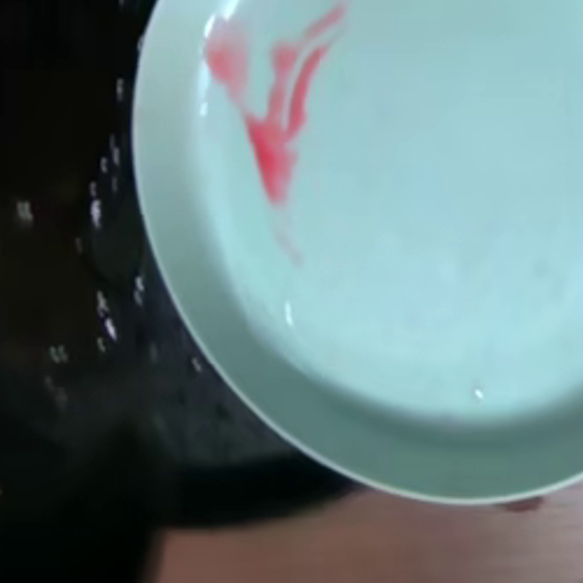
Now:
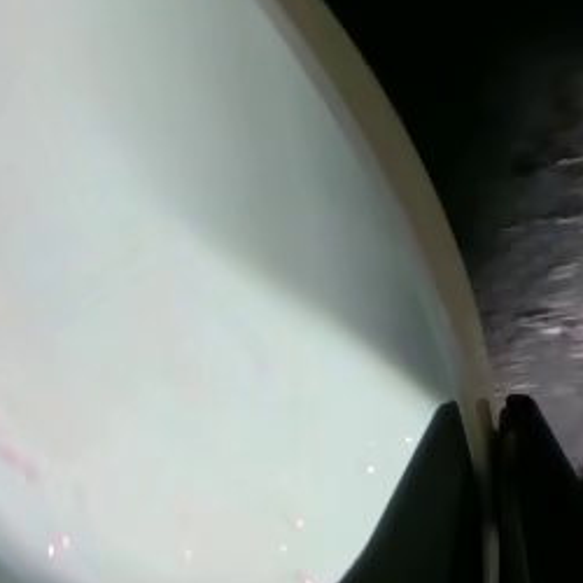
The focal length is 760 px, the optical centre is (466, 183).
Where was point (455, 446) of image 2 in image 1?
on the gripper
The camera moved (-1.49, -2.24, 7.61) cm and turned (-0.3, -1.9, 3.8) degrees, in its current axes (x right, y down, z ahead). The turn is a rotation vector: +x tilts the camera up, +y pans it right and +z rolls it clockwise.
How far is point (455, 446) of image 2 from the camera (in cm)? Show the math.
Match in image 1: it moves with the camera, so can't triangulate
Depth ≈ 7.9 cm
